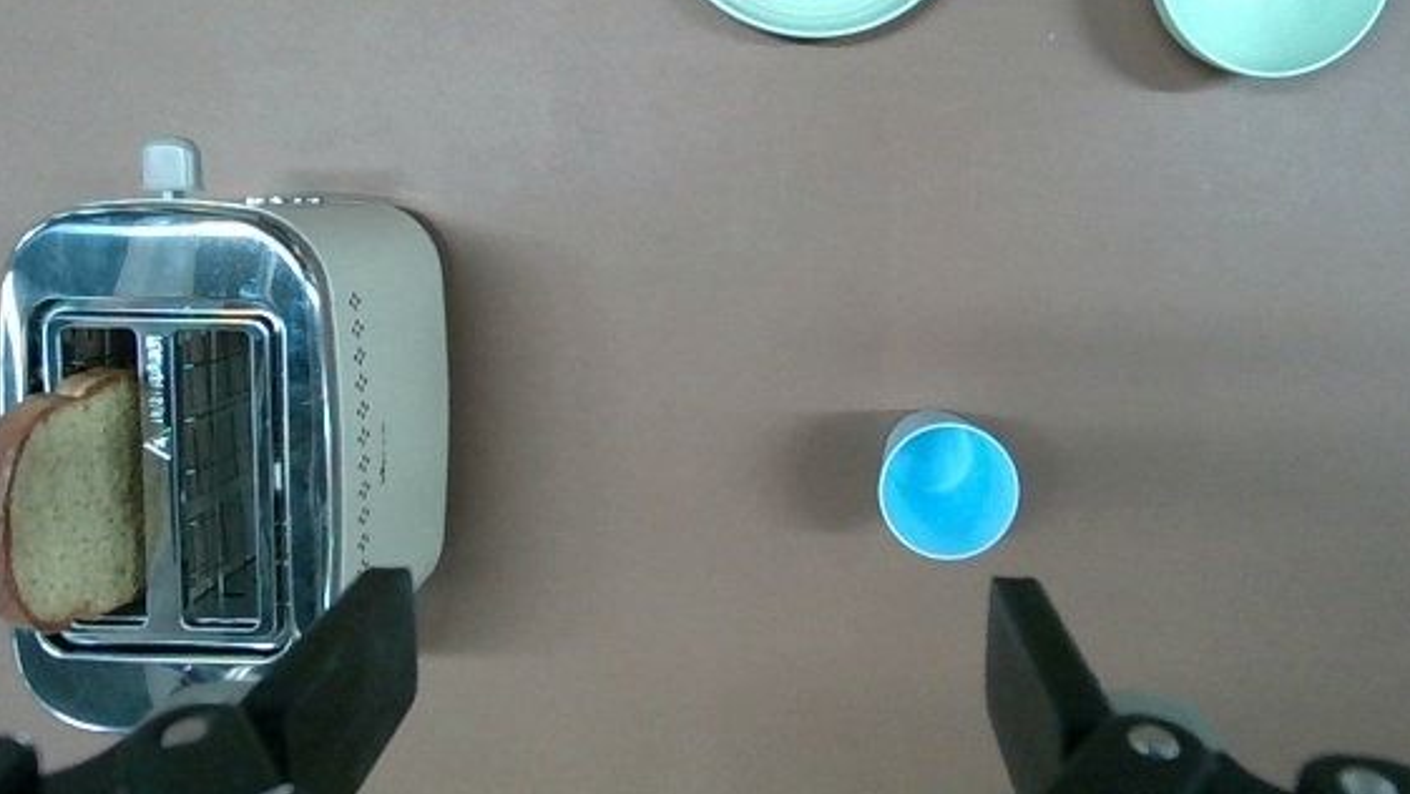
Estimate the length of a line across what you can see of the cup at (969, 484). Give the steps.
Real span: about 8.7 cm
Opposite edges: (880, 484), (1019, 484)
Apparent span = 1019 - 880 = 139 px
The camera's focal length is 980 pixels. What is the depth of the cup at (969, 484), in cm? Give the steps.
Distance from the camera = focal length * real span / apparent span = 980 * 8.7 / 139 = 61.3 cm
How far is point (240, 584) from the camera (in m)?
0.465
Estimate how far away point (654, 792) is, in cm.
63.8
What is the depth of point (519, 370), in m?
0.620
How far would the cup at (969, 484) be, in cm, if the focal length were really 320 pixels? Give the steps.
Distance from the camera = focal length * real span / apparent span = 320 * 8.7 / 139 = 20.0 cm
